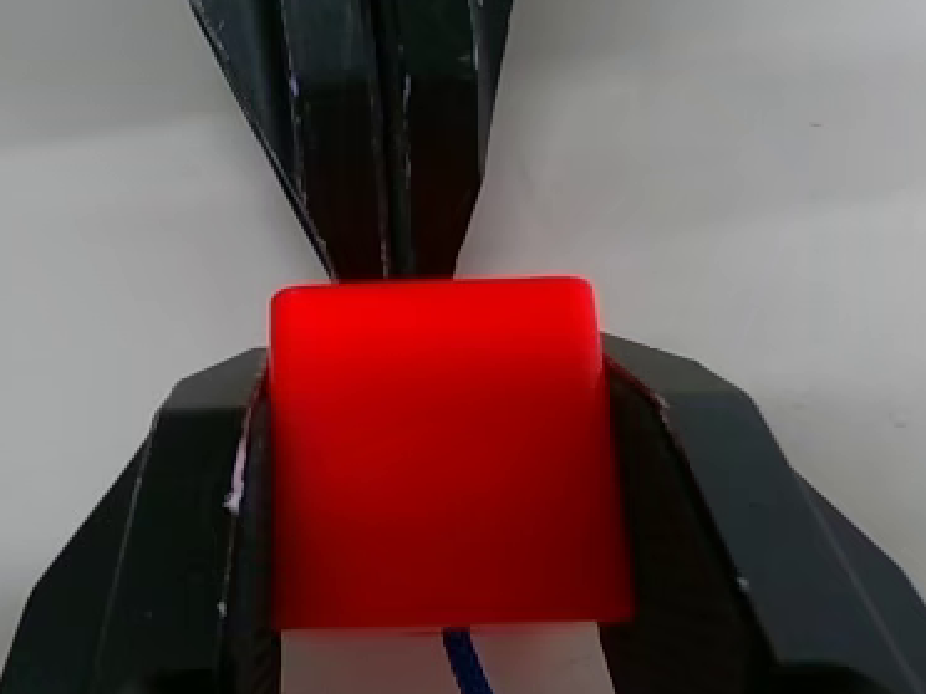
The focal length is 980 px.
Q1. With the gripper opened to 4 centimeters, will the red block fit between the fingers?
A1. Yes.

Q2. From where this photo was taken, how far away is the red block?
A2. 8.0 centimeters.

